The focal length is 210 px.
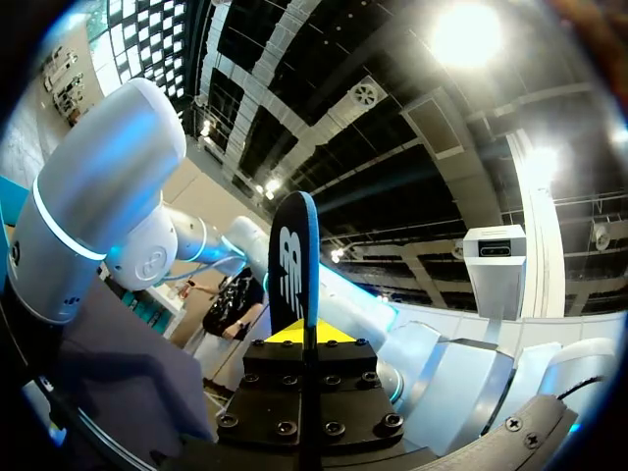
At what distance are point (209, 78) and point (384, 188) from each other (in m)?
6.817

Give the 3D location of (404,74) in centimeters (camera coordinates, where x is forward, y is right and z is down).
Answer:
(268.2, 174.9, -315.1)

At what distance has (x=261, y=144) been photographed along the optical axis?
6470 millimetres

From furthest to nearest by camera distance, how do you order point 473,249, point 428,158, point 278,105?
1. point 278,105
2. point 428,158
3. point 473,249

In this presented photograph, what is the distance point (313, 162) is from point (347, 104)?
221.6 cm

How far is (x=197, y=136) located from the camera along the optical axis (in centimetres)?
706.5

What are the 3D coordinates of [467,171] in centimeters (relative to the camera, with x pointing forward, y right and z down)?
(340.9, 338.7, -151.2)

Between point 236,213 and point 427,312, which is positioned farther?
point 427,312

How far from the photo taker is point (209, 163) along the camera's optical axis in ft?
24.184

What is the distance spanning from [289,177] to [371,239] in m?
3.530

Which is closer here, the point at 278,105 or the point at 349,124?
the point at 349,124

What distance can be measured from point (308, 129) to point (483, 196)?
4807mm

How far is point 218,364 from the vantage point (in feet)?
5.805

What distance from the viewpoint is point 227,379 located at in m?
1.770

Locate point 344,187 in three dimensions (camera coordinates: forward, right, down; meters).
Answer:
(5.972, 0.966, -1.560)

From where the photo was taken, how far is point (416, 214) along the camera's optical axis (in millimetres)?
5119

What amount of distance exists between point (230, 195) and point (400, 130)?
12.806 feet

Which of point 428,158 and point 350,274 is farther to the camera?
point 350,274

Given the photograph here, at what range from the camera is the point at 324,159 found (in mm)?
5702

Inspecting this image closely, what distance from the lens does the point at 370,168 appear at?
503.6 cm

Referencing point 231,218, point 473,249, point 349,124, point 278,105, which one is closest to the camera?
point 473,249

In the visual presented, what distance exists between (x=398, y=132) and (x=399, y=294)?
5928 mm

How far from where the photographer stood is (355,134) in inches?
181.37
